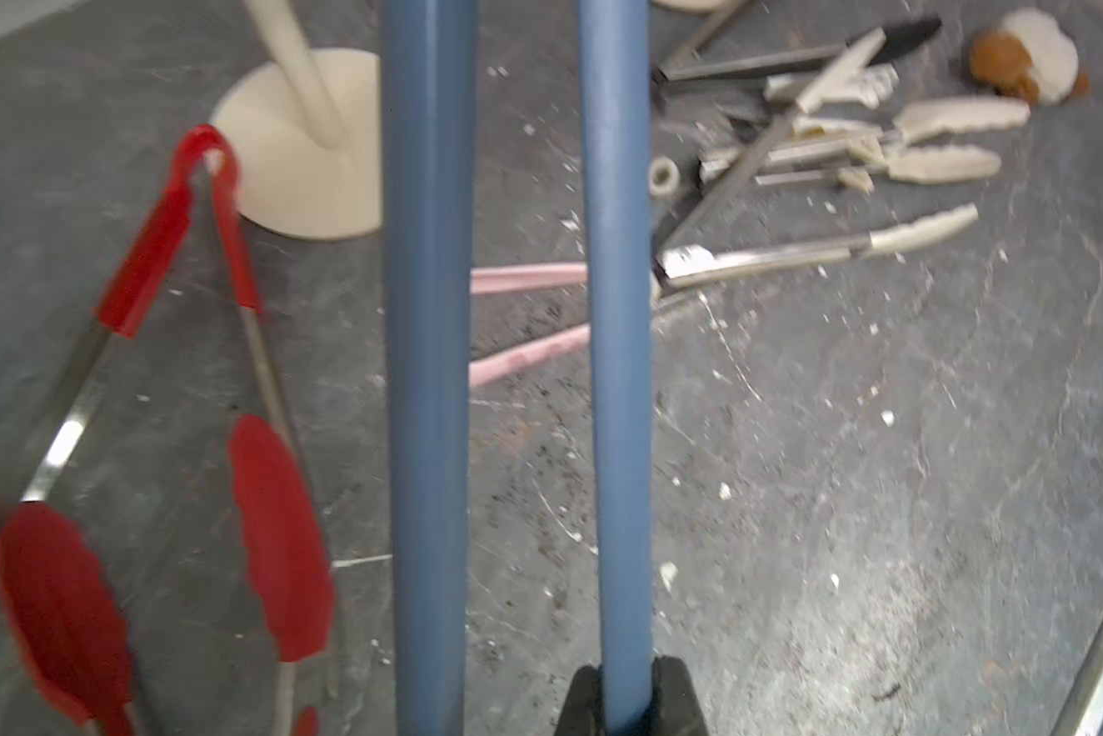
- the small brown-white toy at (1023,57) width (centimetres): 7.6
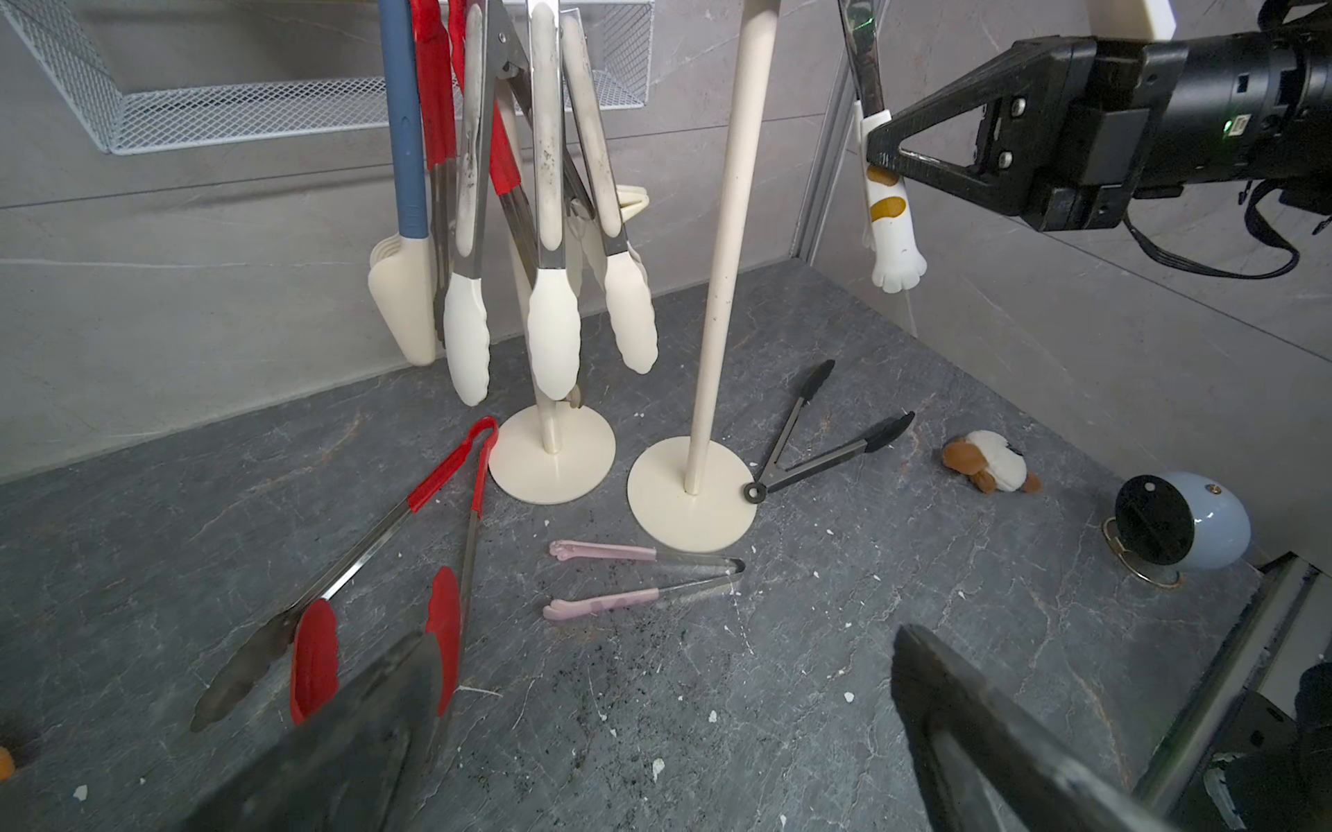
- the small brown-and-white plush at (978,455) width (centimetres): 5.8
